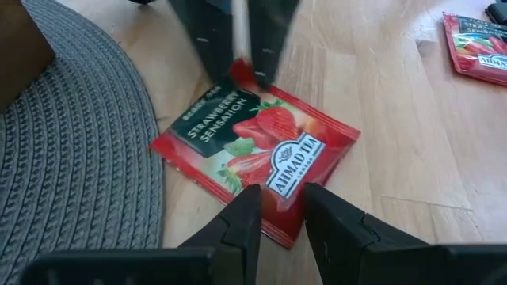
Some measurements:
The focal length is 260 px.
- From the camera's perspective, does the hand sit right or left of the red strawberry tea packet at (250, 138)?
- right
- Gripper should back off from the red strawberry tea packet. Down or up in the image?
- down
